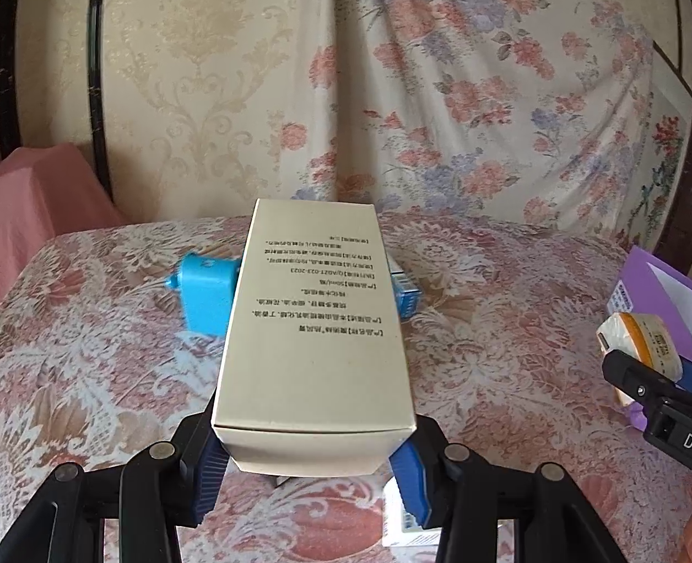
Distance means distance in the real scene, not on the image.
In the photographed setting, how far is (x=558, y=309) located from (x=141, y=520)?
498 millimetres

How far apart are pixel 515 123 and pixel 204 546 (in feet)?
3.211

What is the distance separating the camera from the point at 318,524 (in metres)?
0.179

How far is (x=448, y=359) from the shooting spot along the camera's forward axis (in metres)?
0.317

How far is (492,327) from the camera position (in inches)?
14.31

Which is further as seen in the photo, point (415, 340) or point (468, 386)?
point (415, 340)

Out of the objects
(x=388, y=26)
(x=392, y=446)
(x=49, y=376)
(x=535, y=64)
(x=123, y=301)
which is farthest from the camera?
(x=535, y=64)

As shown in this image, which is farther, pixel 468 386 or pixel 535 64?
pixel 535 64

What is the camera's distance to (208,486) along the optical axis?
65 mm

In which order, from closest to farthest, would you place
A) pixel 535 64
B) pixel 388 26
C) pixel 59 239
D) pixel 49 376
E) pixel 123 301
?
pixel 49 376
pixel 123 301
pixel 59 239
pixel 388 26
pixel 535 64

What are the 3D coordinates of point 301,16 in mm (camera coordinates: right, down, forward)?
(-70, -524, 517)

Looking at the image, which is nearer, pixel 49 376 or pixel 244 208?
pixel 49 376

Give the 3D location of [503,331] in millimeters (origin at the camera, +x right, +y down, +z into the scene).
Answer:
(183, 54, 360)

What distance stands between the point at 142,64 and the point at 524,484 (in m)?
0.899

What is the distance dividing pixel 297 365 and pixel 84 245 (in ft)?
1.662

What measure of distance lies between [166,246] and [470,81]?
72.8 cm

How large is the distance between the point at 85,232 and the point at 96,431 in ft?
1.282

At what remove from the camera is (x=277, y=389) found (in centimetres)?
7.6

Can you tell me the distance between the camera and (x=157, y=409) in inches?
8.92

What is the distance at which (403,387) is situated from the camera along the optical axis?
8.2cm

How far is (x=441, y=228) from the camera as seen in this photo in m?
0.568

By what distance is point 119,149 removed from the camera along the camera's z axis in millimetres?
659

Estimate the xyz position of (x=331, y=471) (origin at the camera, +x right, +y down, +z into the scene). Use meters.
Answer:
(-0.003, 0.062, 0.099)
